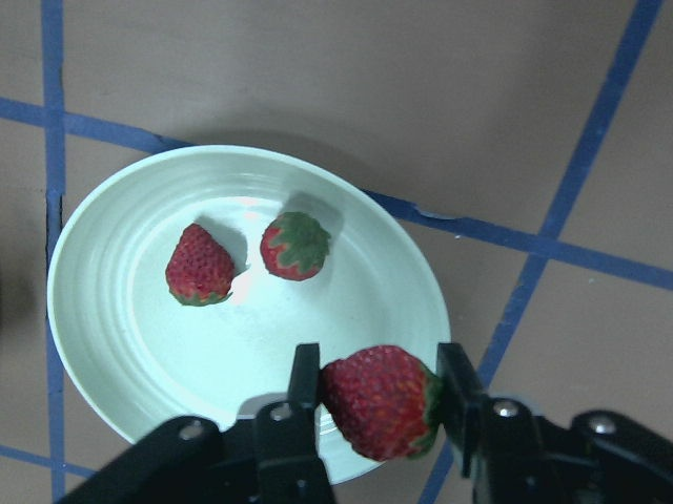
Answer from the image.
For the sentence 'the red strawberry @ 200,270 is ___ than the plate @ 148,359', which word would give a wrong statement, smaller or bigger? bigger
Suppose the right arm holds the red strawberry @ 200,270 and the left arm holds the plate @ 148,359, each across its width. Which arm has its fingers closer together, right arm or left arm? right arm
If a marble started at the plate @ 148,359 and rolled straight toward the right edge of the photo, would it cross the photo's centre line? yes
Which half of the frame is the better place to drop a tool that must not touch the red strawberry @ 200,270, left or right? right
